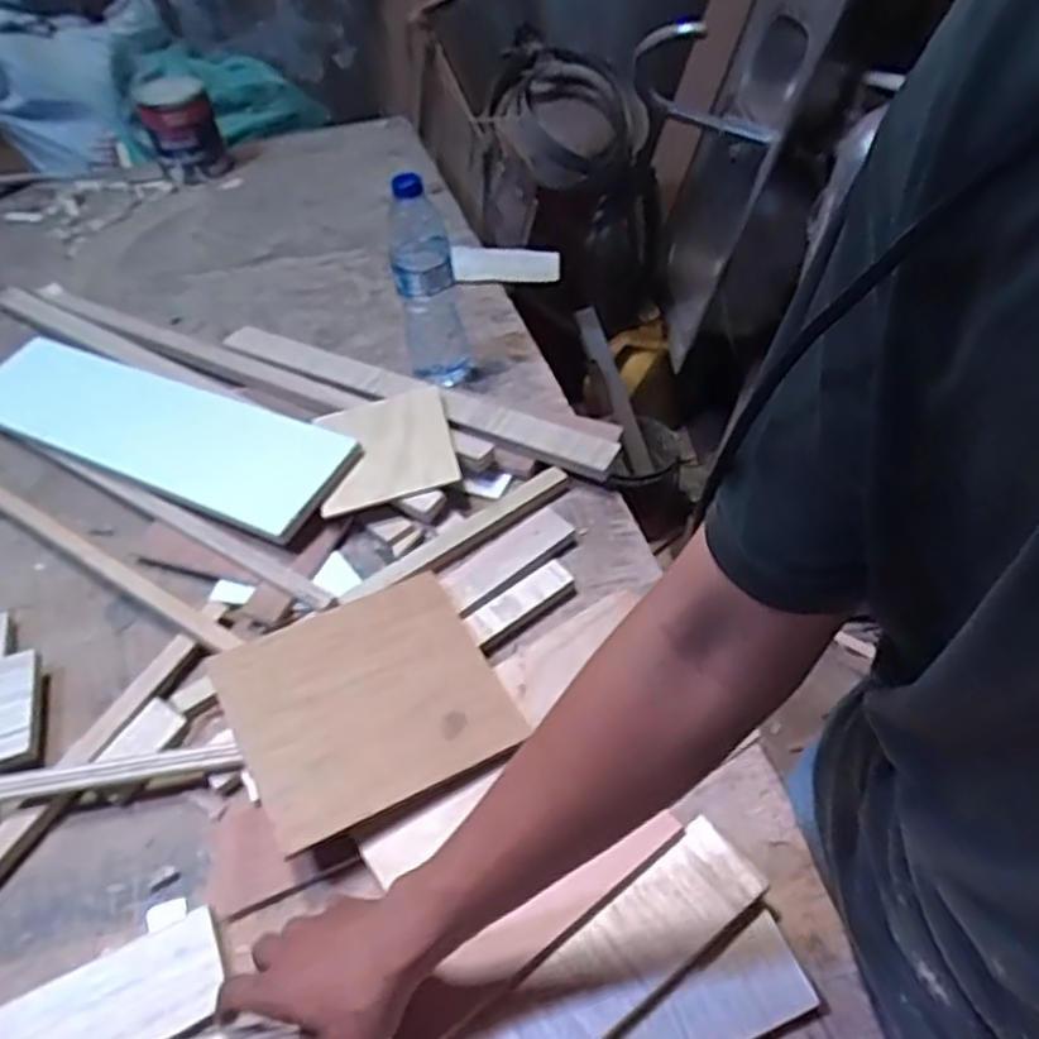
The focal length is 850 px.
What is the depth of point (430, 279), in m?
0.879
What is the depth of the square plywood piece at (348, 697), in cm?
67.0
